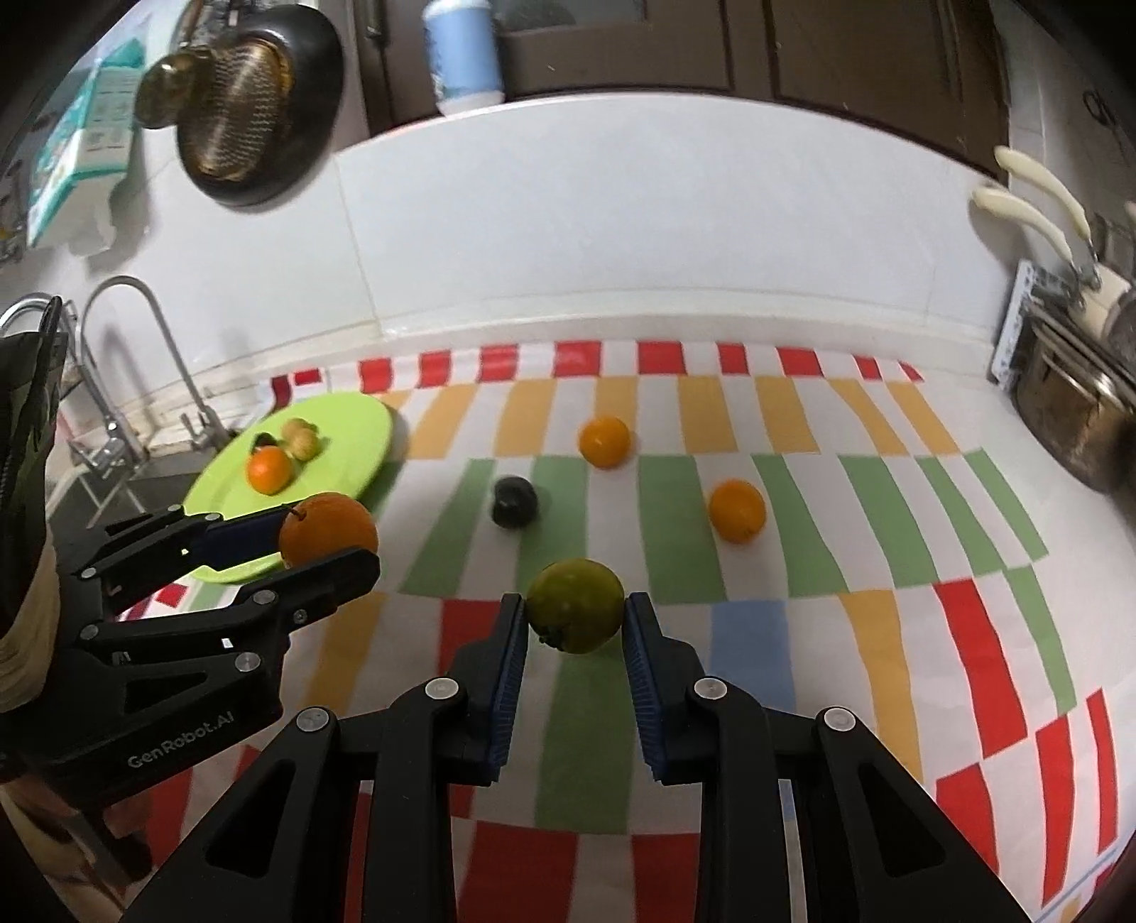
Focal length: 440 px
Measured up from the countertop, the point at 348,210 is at 18.2 cm.
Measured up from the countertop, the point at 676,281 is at 6.7 cm.
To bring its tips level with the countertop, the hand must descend 7.0 cm.
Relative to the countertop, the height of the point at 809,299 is 5.7 cm.
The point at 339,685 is 0.0 cm above the countertop.
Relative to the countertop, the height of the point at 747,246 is 10.5 cm.
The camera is 18.5 cm above the countertop.
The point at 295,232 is 18.0 cm above the countertop.
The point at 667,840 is 0.0 cm above the countertop.
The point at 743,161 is 18.5 cm above the countertop.
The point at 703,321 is 3.4 cm above the countertop.
